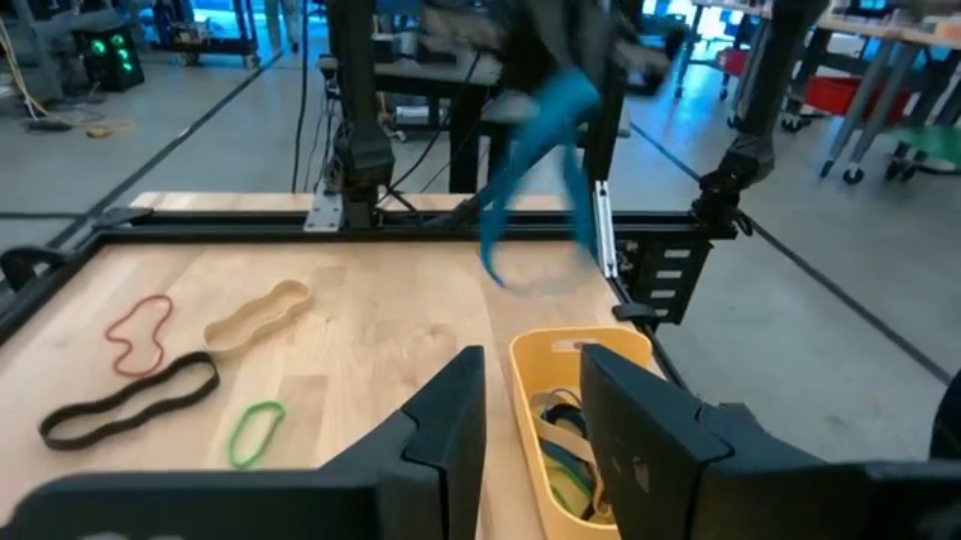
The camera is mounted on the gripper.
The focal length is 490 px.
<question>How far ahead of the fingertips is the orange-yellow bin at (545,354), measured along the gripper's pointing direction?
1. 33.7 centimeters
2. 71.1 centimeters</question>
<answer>1</answer>
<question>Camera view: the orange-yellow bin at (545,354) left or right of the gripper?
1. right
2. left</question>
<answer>1</answer>
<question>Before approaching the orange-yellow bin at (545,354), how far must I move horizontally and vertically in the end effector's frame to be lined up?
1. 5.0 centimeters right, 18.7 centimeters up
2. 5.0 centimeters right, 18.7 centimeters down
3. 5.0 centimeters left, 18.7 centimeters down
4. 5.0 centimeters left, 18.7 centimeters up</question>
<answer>2</answer>
